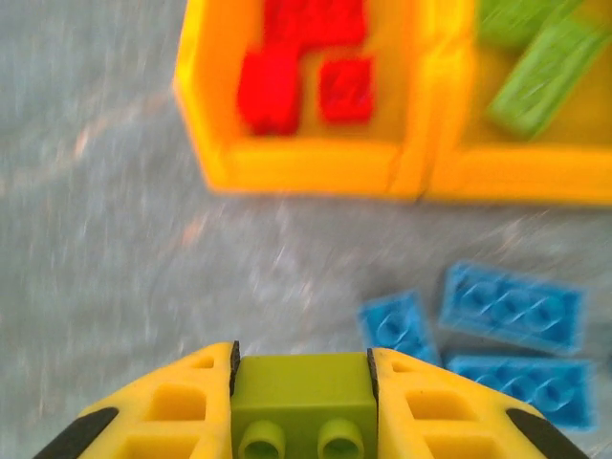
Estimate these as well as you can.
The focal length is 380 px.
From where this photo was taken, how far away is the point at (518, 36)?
About 219 millimeters.
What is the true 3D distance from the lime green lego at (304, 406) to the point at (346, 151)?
About 145 millimeters.
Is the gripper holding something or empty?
Holding something
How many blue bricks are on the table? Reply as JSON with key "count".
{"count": 3}
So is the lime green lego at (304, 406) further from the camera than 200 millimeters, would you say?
No.
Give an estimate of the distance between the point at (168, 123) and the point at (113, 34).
About 91 millimeters.
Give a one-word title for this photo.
Bricks
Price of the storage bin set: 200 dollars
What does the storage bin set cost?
200 dollars
